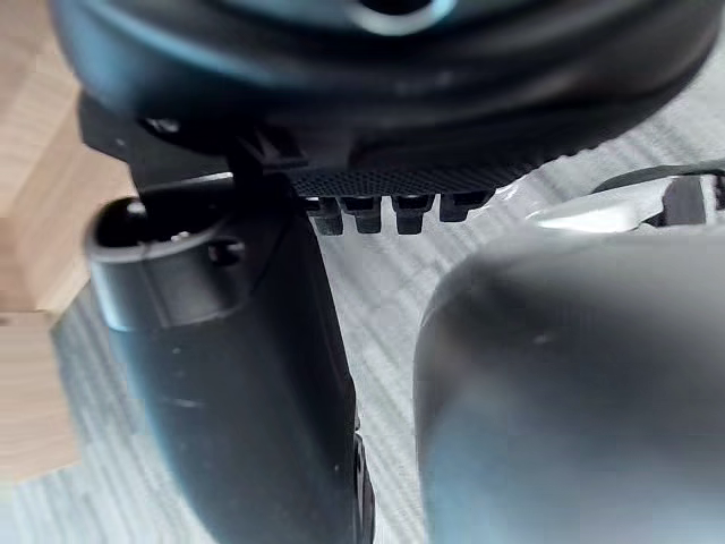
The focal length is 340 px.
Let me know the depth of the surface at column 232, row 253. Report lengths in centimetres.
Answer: Depth: 4.9 centimetres.
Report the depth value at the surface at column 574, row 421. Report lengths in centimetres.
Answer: 7.7 centimetres, roughly.
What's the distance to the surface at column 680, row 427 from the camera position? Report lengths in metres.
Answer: 0.069 metres from the camera.
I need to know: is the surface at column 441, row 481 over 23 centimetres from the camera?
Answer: no
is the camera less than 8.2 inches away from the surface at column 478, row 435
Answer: yes
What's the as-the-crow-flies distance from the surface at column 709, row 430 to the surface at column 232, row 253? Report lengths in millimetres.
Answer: approx 97 millimetres
